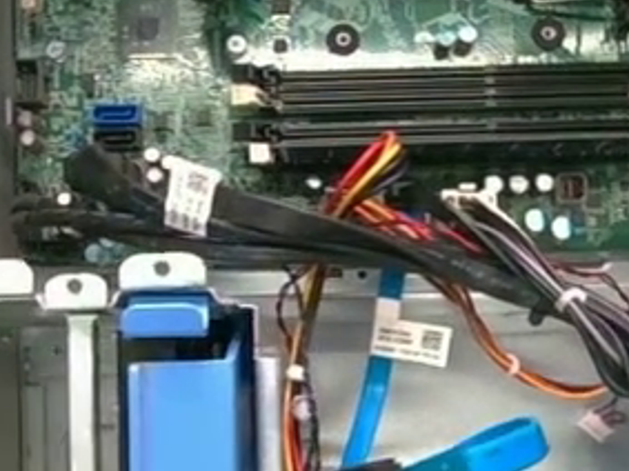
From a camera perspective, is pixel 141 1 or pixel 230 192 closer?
pixel 230 192

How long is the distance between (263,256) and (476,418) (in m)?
0.124

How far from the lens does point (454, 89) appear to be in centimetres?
31.9

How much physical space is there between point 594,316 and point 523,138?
7.1 cm

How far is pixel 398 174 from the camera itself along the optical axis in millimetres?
261

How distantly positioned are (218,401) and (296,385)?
0.284 ft

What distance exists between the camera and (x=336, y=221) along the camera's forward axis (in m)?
0.248

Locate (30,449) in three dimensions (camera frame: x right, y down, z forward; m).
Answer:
(-0.108, 0.081, 0.327)

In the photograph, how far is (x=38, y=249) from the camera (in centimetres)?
31.7

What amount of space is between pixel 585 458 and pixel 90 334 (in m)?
0.220

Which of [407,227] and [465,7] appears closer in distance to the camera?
[407,227]

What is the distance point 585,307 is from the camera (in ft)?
0.825

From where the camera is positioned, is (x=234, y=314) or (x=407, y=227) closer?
(x=234, y=314)

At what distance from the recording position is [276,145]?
0.983 feet

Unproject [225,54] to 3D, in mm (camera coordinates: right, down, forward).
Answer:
(-33, -66, 330)

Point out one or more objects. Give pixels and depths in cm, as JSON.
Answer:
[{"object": "blue-framed silver disk", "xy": [192, 438], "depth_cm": 17.7}]

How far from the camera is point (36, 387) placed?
0.330 m

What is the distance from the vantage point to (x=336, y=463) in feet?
1.053
